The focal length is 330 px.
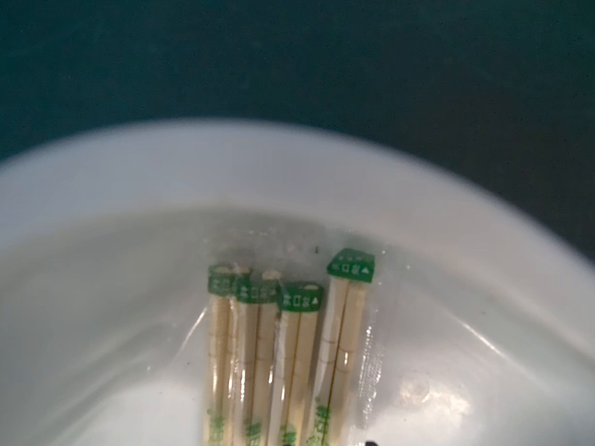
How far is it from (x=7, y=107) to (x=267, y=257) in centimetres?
7.8

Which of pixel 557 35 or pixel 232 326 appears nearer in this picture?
pixel 557 35

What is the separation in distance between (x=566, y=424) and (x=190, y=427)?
122 millimetres

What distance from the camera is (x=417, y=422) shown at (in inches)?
3.72

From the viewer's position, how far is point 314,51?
0.081 m

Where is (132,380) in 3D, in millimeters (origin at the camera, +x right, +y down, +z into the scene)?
(-57, 51, 115)

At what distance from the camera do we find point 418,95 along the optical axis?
0.257 ft

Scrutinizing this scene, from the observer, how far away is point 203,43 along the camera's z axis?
85 mm

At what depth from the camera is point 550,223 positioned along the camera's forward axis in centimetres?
7.8

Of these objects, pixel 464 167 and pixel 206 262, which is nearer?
pixel 464 167

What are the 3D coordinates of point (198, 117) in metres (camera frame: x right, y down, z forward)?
(-0.025, -0.025, 0.089)

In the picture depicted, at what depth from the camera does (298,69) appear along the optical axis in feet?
0.270

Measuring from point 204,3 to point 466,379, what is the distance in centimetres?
11.6

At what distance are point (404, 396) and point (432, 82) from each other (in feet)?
0.270

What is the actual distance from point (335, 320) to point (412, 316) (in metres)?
0.022

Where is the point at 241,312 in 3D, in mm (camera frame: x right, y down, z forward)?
(-17, 26, 100)

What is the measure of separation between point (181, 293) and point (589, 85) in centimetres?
12.1

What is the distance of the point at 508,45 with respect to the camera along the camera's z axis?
2.88 inches

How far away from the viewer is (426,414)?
0.094 metres

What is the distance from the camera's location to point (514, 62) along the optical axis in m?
0.073
